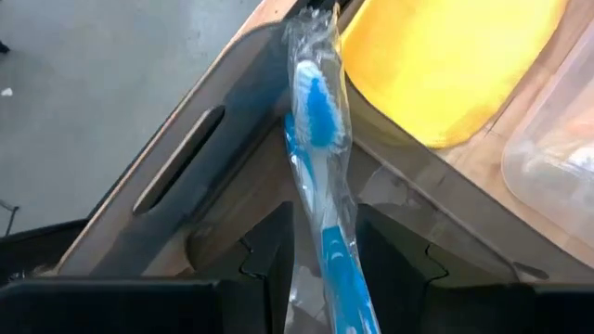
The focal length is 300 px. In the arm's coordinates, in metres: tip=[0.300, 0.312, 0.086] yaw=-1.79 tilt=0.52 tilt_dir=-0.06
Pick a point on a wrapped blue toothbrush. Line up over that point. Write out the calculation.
Wrapped blue toothbrush: pixel (318, 121)
Spot straight below the gripper: (327, 222)
Gap right in the picture ≈ -0.002 m
Gap up in the picture ≈ 0.031 m
Picture right, in the arm's axes = (cos(yaw), sin(yaw)) = (cos(-1.79), sin(-1.79)) = (-0.217, -0.976)
Picture up, in the arm's axes = (-sin(yaw), cos(yaw)) = (0.976, -0.217)
Move = gap right · picture right + gap up · picture up = -0.002 · (-0.217, -0.976) + 0.031 · (0.976, -0.217) = (0.031, -0.005) m
Goal = tip + move = (0.300, 0.312) + (0.031, -0.005) = (0.331, 0.307) m
Length of the move = √(0.031² + (-0.005)²) = 0.031 m
Lined up before the move (within 0.02 m)? 0.031 ≥ 0.02, so no
